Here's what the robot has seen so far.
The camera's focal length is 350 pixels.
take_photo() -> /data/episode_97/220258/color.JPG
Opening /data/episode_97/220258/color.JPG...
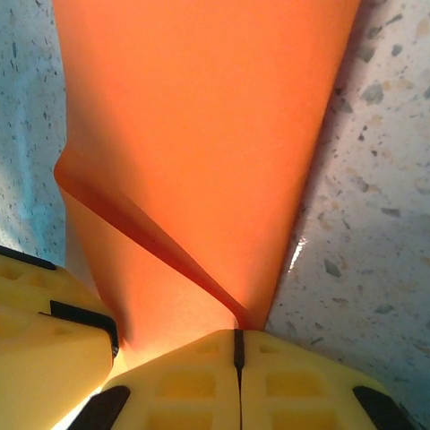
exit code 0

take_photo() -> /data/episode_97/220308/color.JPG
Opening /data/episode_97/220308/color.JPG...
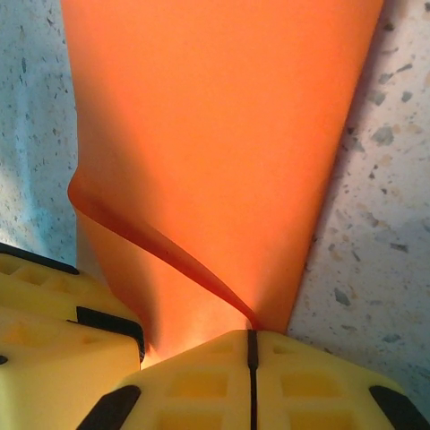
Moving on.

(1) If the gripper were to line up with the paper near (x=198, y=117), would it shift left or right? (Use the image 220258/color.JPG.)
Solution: left
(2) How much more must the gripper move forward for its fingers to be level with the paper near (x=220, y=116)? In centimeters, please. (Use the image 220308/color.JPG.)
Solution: 1.7 cm
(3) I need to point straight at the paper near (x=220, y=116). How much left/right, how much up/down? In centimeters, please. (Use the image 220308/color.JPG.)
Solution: left 0.8 cm / up 5.7 cm
